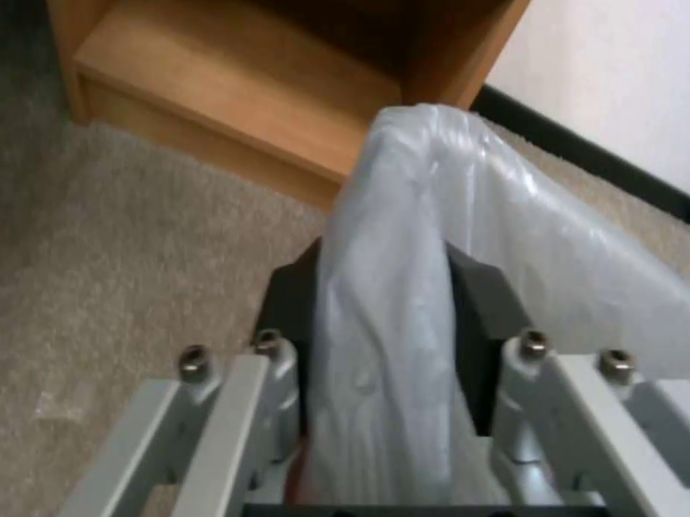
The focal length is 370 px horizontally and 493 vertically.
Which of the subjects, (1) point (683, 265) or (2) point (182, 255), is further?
(1) point (683, 265)

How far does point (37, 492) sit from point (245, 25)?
1.432ft

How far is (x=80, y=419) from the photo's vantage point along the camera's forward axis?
0.320 m

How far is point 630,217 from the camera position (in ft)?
2.497

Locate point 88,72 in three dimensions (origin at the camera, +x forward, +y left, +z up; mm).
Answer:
(379, 265, 145)

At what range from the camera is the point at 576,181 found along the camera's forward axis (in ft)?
2.444

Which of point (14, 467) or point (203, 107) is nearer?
point (14, 467)

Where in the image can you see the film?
(406, 288)

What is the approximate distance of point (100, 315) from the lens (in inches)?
14.05

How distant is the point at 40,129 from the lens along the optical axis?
0.395 m

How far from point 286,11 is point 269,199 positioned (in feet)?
0.723

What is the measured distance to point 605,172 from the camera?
761 millimetres

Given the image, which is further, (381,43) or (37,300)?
(381,43)

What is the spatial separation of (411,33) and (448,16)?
5.44 inches

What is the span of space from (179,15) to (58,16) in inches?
5.67

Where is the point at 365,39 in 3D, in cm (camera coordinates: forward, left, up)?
(56.8, -3.2, 25.4)

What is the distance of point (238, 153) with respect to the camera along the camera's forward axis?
0.439 meters

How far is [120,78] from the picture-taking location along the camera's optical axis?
386 millimetres
